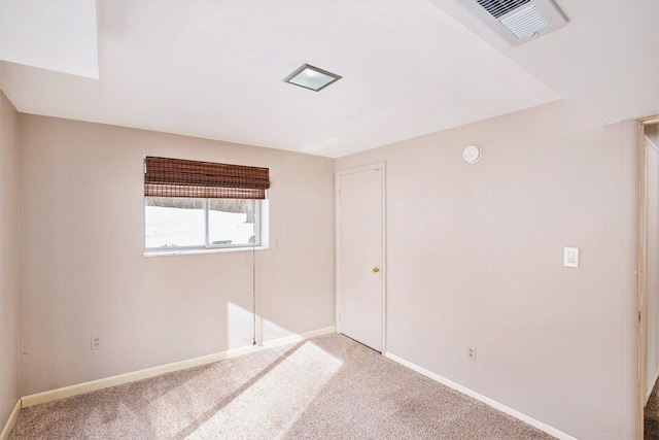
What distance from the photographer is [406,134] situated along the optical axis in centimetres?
315

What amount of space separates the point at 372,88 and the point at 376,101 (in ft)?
0.78

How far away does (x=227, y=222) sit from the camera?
3656 millimetres

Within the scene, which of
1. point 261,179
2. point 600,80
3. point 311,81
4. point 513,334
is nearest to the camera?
point 600,80

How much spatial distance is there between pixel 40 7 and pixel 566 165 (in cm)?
282

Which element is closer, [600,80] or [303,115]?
[600,80]

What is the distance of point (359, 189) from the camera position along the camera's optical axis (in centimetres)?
389

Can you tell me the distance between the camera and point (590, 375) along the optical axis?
2.10 meters

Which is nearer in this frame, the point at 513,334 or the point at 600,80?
the point at 600,80

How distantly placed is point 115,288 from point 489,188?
3297mm

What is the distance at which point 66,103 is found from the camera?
2359 mm

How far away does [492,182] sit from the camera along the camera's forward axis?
261 cm

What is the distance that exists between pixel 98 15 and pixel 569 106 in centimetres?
267

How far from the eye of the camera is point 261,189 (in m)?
3.72

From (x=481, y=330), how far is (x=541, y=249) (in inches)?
32.0

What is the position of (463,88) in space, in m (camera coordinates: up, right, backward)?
(0.82, 0.84, -2.05)

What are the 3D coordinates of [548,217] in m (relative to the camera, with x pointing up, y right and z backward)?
(0.01, 1.53, -2.30)

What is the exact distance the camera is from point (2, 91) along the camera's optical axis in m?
2.12

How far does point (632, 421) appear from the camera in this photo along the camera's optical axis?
1.94 meters

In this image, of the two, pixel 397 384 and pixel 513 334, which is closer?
pixel 513 334

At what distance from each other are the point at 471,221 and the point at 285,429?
2.15 metres

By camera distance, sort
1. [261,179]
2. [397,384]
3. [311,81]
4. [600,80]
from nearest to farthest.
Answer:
1. [600,80]
2. [311,81]
3. [397,384]
4. [261,179]

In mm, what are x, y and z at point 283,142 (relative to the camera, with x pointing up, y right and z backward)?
(829, -492, -3525)
